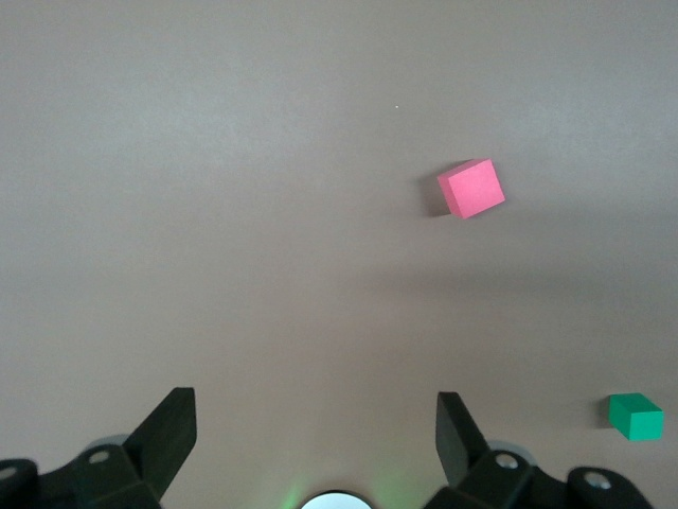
Which is at less depth: the point at [89, 493] or the point at [273, 375]?
Of the point at [273, 375] and the point at [89, 493], the one nearer the lens is the point at [89, 493].
Does the pink cube fall at a range of less than 900 mm from the camera? Answer yes or no.
yes
From the viewpoint of this shot, is the green cube under 480 mm away? Answer yes or no.
no
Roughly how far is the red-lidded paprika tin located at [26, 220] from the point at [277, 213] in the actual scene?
I can't find the red-lidded paprika tin in this picture.
